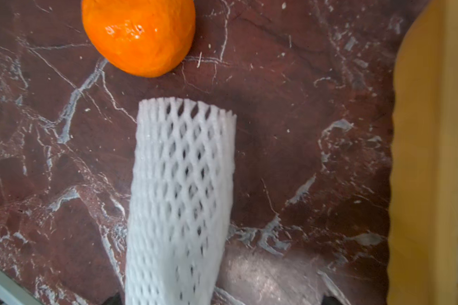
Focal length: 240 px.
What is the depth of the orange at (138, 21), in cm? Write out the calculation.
Real size ~ 6.1 cm
Edge pixels: (82, 21), (195, 21)
Size in the image = 195 - 82 = 113 px
Depth = focal length * real size / size in the image = 240 * 6.1 / 113 = 13.0 cm
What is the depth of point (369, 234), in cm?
13.8
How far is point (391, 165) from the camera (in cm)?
13.4
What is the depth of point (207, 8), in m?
0.154
